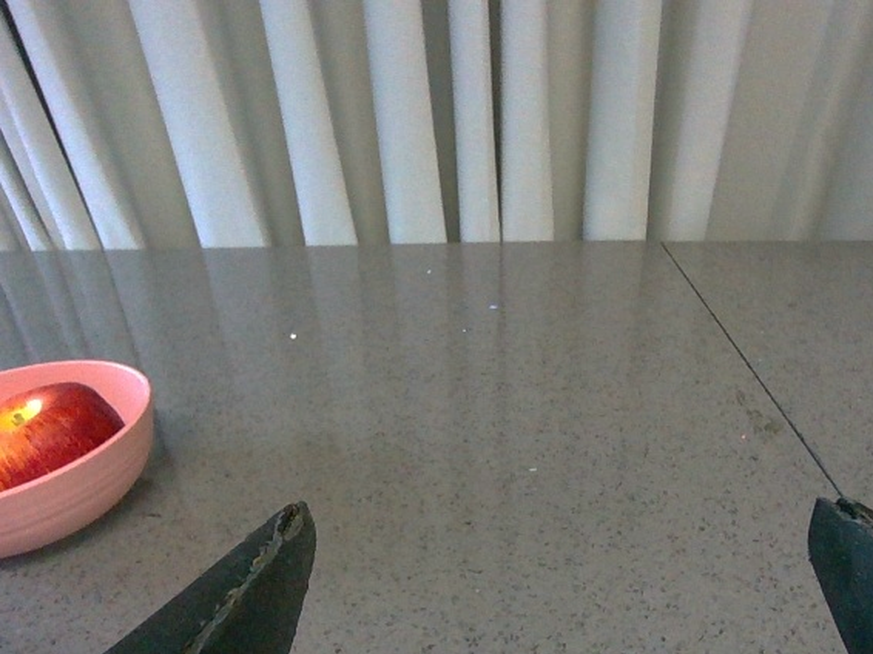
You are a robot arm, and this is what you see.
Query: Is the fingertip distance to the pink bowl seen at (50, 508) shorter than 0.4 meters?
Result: Yes.
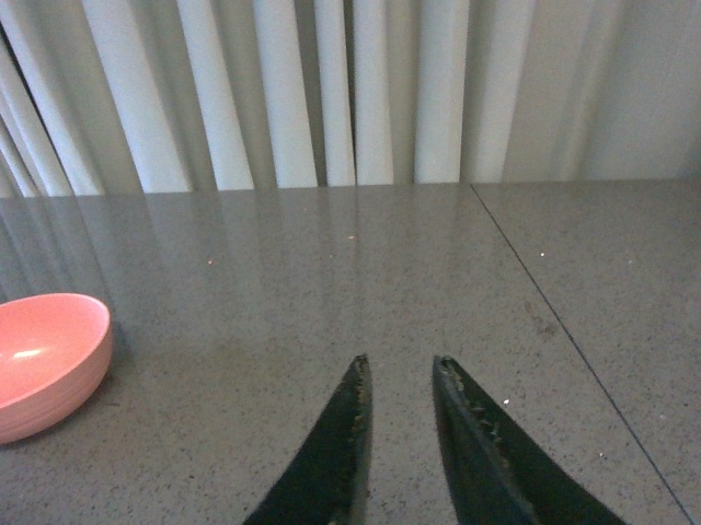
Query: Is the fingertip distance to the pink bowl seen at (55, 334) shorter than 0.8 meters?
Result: Yes.
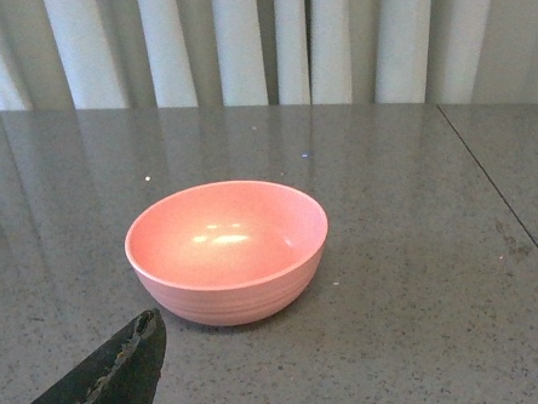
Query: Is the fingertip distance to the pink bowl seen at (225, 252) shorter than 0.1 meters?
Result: No.
